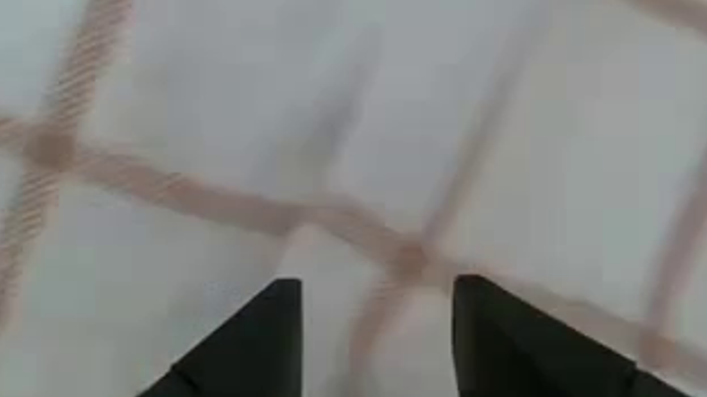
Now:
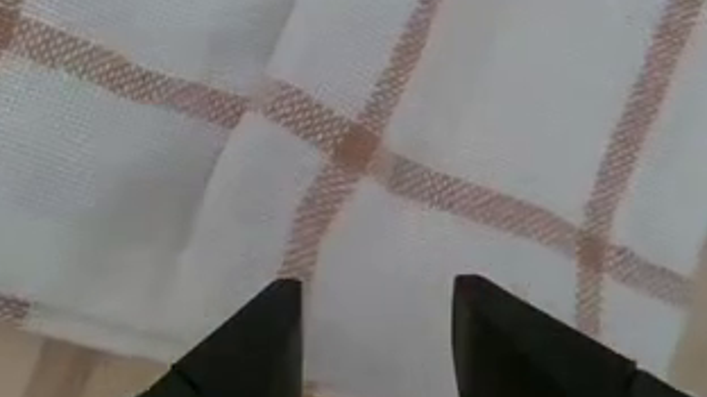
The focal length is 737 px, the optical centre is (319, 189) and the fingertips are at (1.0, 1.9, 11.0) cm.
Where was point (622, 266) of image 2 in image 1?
[684, 358]
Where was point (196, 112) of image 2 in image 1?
[252, 226]
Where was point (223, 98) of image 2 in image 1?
[279, 211]
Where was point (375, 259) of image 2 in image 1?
[431, 366]
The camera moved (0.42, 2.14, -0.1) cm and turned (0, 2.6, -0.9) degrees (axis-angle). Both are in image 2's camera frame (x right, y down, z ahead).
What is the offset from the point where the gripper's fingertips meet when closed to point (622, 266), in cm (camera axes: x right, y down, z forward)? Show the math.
Match in image 1: (684, 358)
Lens distortion: small
Corrected for the turn = (684, 358) rotated by (0, -2.6, 0.9) degrees = (641, 360)
Parallax in y = 360 - 266 = 94 px
Pixels from centre = 360 - 189 = 171 px
Depth = (focal length × move down - pixels from centre × move ahead) / parallax = (737 × 2.14 - 171 × (-0.1)) / 94 = (1577.18 - (-17.1)) / 94 = 1594.28 / 94 = 17.0 cm
Right of the camera = (x - centre x) × depth / focal length = (622 - 319) × 17.0 / 737 = 7.0 cm
Down from the camera = (y - centre y) × depth / focal length = (266 - 189) × 17.0 / 737 = 1.8 cm
From the fingertips = (right, down, depth) - fingertips = (7.0, 1.8, 17.0) - (1.0, 1.9, 11.0) = (6.0, -0.1, 6.0) cm
Is that point where the fingertips would close? no
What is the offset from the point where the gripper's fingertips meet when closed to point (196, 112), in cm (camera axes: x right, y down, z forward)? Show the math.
Match in image 1: (252, 226)
Lens distortion: small
Corrected for the turn = (252, 226) rotated by (0, -2.6, 0.9) degrees = (218, 225)
Parallax in y = 225 - 112 = 113 px
Pixels from centre = 225 - 189 = 36 px
Depth = (focal length × move down - pixels from centre × move ahead) / parallax = (737 × 2.14 - 36 × (-0.1)) / 113 = (1577.18 - (-3.6)) / 113 = 1580.78 / 113 = 14.0 cm
Right of the camera = (x - centre x) × depth / focal length = (196 - 319) × 14.0 / 737 = -2.3 cm
Down from the camera = (y - centre y) × depth / focal length = (112 - 189) × 14.0 / 737 = -1.5 cm
From the fingertips = (right, down, depth) - fingertips = (-2.3, -1.5, 14.0) - (1.0, 1.9, 11.0) = (-3.3, -3.4, 3.0) cm
Is that point where the fingertips would close? no
